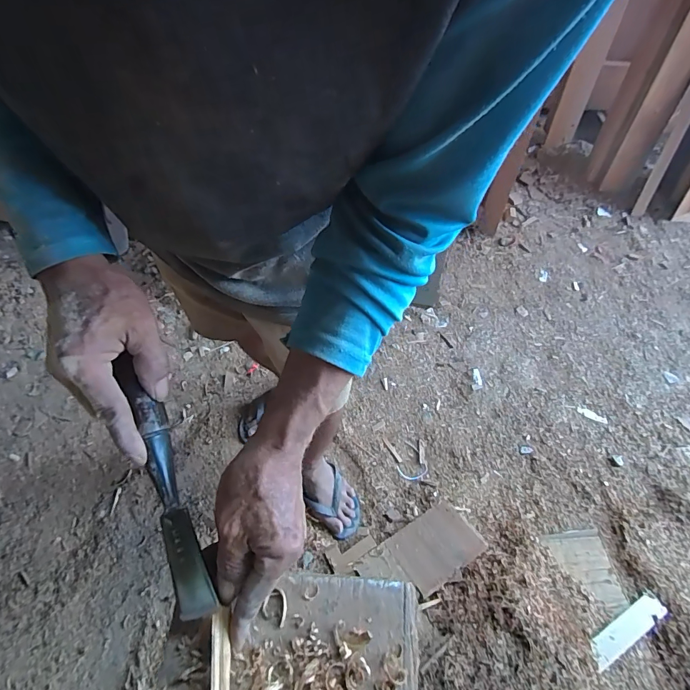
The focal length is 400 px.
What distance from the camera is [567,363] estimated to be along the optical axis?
1254 mm

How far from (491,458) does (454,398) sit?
0.628 feet

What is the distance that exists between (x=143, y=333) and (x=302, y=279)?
20.3 centimetres

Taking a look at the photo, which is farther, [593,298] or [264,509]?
[593,298]

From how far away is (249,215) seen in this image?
0.29 meters

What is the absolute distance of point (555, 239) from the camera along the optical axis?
58.99 inches

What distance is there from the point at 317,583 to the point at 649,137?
1973mm

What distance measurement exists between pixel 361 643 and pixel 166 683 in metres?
0.15

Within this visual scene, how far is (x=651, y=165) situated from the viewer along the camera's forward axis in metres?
1.55

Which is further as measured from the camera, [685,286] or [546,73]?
[685,286]

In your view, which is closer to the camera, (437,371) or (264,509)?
(264,509)

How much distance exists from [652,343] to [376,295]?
1.40 metres

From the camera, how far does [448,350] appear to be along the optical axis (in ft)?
4.14

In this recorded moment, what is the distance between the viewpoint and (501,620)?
0.80 metres

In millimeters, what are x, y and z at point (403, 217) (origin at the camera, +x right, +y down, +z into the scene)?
(43, -94, 295)

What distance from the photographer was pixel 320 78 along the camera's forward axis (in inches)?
7.41

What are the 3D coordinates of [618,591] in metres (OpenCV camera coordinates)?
(0.606, 0.545, 0.889)

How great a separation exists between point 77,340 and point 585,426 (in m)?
1.25

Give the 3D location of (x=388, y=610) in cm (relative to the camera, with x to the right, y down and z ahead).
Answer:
(3.8, 23.0, 34.8)

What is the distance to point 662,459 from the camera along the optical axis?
108.9 cm

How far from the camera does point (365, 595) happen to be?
0.35 m

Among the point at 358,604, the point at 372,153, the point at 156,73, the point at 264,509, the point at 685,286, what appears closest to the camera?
the point at 156,73

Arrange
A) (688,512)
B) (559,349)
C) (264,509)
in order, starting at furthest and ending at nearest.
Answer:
1. (559,349)
2. (688,512)
3. (264,509)
